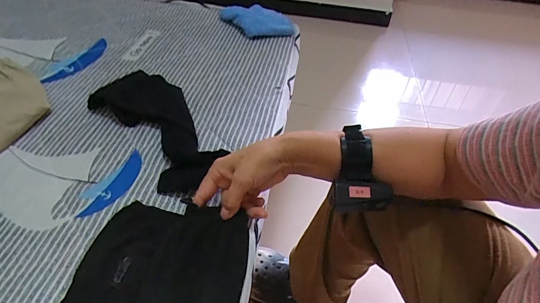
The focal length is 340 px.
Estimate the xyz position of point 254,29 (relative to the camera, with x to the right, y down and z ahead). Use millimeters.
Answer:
(-35, -272, 758)

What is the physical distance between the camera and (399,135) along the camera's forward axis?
1.326 ft

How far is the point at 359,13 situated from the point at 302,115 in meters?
1.05

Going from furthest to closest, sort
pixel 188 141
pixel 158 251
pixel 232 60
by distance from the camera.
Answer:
pixel 232 60 → pixel 188 141 → pixel 158 251

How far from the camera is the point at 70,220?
407 mm

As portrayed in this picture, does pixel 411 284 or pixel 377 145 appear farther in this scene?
pixel 411 284

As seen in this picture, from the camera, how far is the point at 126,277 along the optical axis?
0.35m

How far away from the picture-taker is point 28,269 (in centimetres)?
36.3

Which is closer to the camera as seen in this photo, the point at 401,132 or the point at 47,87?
the point at 401,132

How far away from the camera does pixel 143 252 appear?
1.217 feet

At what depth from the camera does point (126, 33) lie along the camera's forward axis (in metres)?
0.74

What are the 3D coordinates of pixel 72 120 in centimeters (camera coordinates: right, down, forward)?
(-31.0, -4.9, 53.6)

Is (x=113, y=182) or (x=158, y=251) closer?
(x=158, y=251)

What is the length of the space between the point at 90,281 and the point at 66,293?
0.077ft

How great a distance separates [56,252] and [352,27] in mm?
2084

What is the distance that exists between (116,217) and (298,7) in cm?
209.0

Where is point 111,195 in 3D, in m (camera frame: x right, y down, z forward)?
(-0.200, 0.055, 0.430)

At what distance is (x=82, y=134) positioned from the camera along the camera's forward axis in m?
0.51

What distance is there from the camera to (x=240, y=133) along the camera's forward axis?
0.52 meters

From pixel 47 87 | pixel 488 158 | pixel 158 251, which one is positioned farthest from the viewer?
pixel 47 87

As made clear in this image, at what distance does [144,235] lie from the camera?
0.38m

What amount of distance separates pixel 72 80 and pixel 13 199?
0.885 feet

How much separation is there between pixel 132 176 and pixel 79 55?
0.36m
